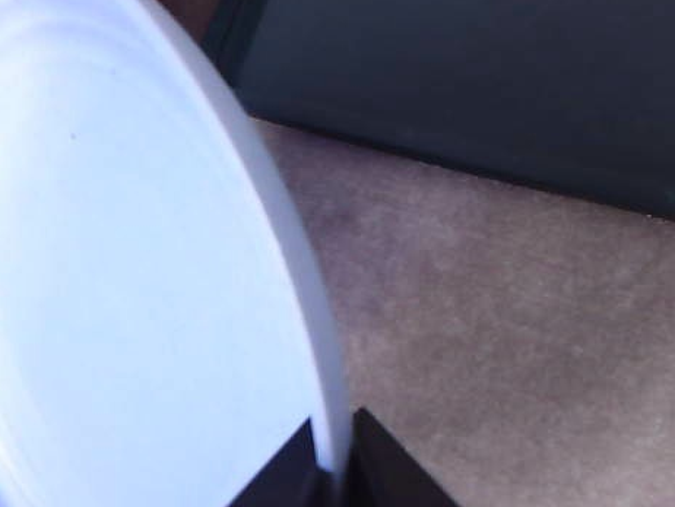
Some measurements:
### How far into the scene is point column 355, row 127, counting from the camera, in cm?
30.6 centimetres

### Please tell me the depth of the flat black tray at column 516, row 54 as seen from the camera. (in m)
0.290 metres

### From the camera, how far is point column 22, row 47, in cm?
15.1 centimetres

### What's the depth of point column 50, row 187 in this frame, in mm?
165 millimetres

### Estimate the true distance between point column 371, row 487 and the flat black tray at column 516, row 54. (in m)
0.244 metres

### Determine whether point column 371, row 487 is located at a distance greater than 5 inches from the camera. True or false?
false

